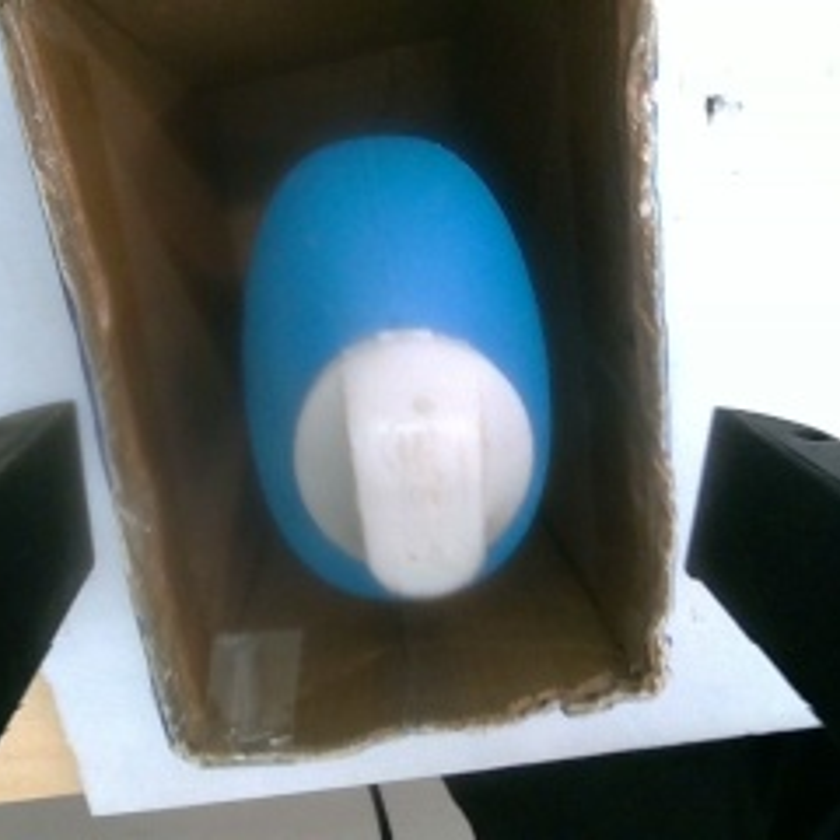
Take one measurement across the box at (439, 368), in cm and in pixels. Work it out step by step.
Physical span ≈ 9.7 cm
Edge pixels: (92, 382), (658, 360)
Span in pixels = √((658 - 92)² + (382 - 360)²) = 566 px
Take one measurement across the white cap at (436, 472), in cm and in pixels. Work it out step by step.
Physical span ≈ 2.8 cm
Edge pixels: (322, 374), (502, 529)
Span in pixels = √((502 - 322)² + (529 - 374)²) = 238 px
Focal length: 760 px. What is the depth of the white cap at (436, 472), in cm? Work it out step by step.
Distance = focal length · physical span / span in pixels = 760 · 2.8 / 238 = 8.9 cm
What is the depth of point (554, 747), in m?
0.33
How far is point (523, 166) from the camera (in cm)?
18.2
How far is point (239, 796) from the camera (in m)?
0.34
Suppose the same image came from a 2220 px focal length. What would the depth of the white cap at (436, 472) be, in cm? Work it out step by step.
Distance = focal length · physical span / span in pixels = 2220 · 2.8 / 238 = 26.1 cm
